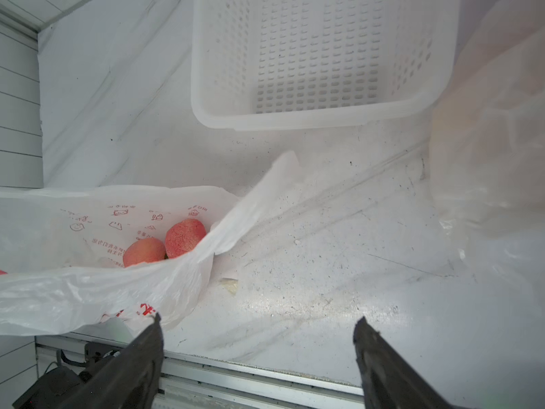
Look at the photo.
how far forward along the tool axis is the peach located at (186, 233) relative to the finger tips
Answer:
Along the gripper's pointing direction, the peach located at (186, 233) lies ahead of the fingertips by 20.6 centimeters.
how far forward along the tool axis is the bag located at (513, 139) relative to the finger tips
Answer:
Along the gripper's pointing direction, the bag located at (513, 139) lies ahead of the fingertips by 10.1 centimeters.
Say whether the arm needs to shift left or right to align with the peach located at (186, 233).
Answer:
In the photo, the peach located at (186, 233) is found to the left of the gripper.
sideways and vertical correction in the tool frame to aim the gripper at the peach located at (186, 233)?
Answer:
The sideways and vertical offset from the gripper's axis to the peach located at (186, 233) is 10.5 centimeters to the left and 8.9 centimeters down.
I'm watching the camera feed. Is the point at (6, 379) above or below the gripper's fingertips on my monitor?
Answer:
The point at (6, 379) appears below the gripper's fingertips in the picture.
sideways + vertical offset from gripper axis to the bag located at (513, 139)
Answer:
Aligning the claw with the bag located at (513, 139) in gripper coordinates takes 17.7 centimeters to the right and 5.4 centimeters up.
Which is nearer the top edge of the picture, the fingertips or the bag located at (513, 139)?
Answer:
The bag located at (513, 139) is nearer the top of the picture than the fingertips.
